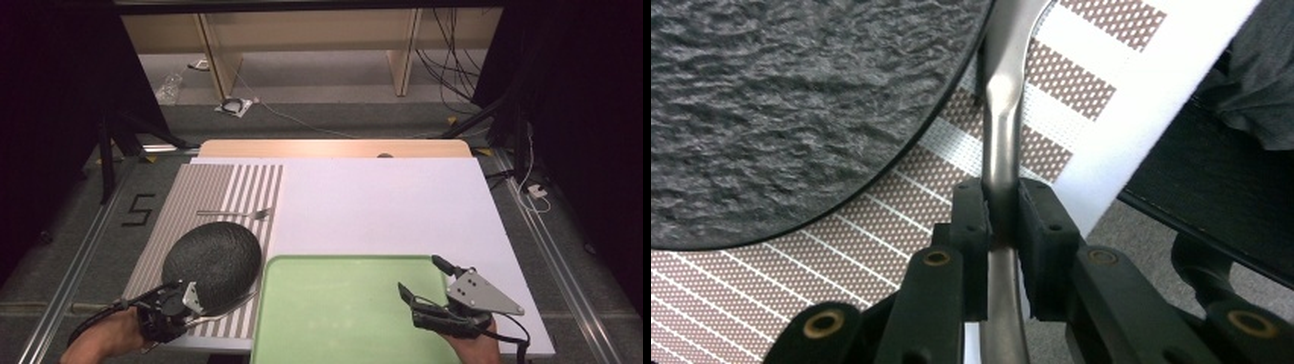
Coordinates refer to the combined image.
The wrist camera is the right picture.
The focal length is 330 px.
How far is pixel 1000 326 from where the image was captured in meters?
0.095

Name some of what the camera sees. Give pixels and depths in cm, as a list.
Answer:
- metal utensil handle (1000, 144): 8.8 cm

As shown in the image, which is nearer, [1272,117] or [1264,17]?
[1264,17]

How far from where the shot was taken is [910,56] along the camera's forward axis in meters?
0.084

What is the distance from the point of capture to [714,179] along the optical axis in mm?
101

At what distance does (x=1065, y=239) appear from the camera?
0.072 meters

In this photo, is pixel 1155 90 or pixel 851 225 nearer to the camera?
pixel 1155 90

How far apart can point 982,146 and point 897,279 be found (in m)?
0.061

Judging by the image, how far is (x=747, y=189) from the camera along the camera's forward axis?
0.099 meters

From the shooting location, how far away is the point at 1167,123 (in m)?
0.100

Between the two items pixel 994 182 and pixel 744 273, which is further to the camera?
pixel 744 273

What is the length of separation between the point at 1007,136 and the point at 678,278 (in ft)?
0.473

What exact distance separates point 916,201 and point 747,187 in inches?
2.01

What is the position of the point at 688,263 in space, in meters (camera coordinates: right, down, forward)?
(-0.112, 0.032, 0.129)

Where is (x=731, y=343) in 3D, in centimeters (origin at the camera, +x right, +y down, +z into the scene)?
(-10.1, 6.7, 13.7)

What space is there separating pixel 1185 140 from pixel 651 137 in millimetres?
300

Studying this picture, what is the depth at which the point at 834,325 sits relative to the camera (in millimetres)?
56

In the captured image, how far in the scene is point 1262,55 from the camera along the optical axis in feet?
0.566
